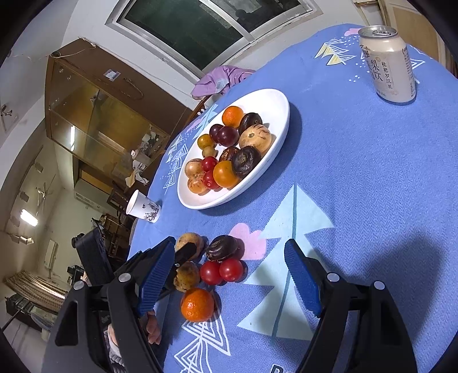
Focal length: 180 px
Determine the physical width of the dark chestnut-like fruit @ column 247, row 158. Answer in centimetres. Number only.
4.1

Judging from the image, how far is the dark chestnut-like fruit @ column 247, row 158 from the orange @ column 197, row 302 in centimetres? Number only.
17.9

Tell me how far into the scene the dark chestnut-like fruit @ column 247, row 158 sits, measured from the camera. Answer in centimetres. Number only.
21.0

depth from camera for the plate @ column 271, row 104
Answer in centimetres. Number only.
27.4

